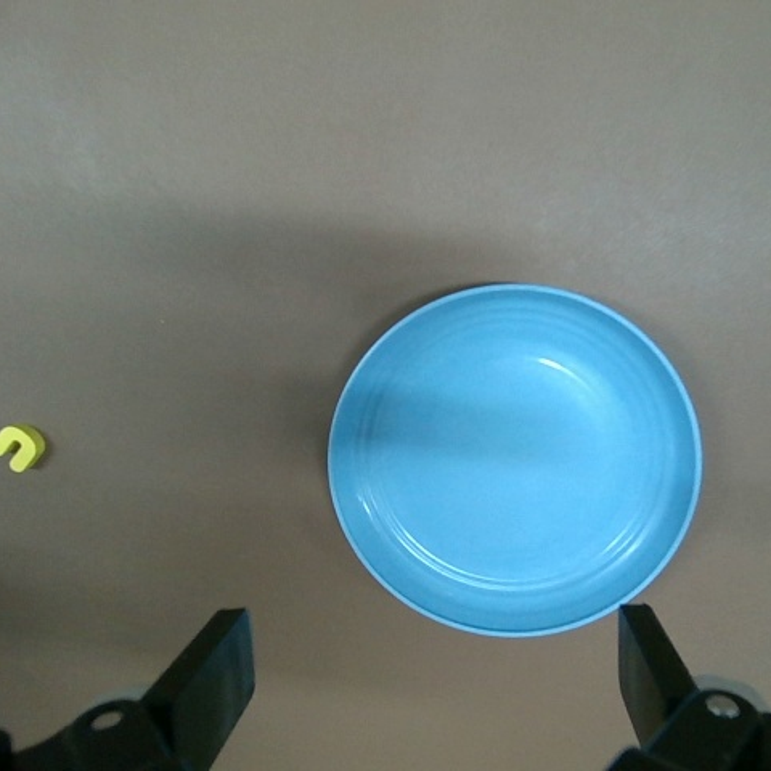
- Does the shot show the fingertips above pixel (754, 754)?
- Yes.
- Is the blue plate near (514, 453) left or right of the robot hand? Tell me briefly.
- Hmm, right.
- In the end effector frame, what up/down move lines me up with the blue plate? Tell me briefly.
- 0.2 cm up relative to the gripper axis.
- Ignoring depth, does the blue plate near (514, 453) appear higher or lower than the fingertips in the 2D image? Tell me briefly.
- In the 2D image, the blue plate near (514, 453) appears higher than the fingertips.
